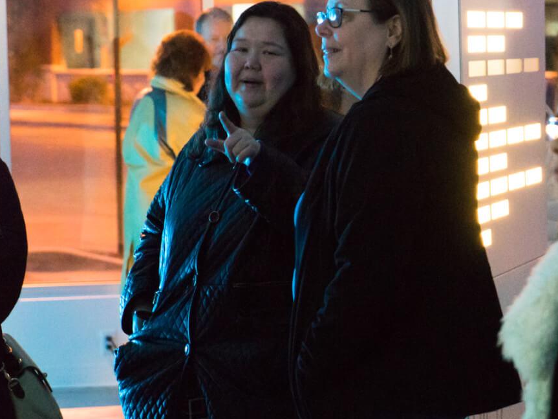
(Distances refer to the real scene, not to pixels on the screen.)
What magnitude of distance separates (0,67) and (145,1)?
113 cm

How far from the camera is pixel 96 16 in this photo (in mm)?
9796

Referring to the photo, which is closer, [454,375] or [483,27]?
[454,375]

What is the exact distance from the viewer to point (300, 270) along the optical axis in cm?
294

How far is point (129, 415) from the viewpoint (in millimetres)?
3395

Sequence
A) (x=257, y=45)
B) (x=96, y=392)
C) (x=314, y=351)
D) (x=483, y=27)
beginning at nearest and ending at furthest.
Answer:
(x=314, y=351), (x=257, y=45), (x=483, y=27), (x=96, y=392)

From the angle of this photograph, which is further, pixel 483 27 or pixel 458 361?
pixel 483 27

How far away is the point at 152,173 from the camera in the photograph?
23.5 feet

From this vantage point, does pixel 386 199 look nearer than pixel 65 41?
Yes

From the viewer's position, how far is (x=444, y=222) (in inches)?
114

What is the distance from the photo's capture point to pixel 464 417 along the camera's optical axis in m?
2.80

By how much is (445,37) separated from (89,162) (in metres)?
5.74

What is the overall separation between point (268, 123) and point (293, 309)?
2.10 ft

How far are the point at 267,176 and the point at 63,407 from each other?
18.2 feet

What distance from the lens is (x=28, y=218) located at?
10.0 m

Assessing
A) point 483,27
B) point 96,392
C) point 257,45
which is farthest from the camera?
point 96,392

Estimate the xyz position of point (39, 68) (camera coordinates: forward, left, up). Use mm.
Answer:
(9771, 1720, 1015)

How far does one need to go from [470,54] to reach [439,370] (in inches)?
85.7

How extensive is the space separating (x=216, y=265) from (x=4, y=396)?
0.67 metres

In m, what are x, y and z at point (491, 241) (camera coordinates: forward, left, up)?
(4.88, -0.79, -0.12)

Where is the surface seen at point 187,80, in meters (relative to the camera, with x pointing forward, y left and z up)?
(6.94, 0.47, 0.67)

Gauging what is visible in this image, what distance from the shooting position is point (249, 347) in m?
3.19

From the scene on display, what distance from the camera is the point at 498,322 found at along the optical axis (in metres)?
2.95
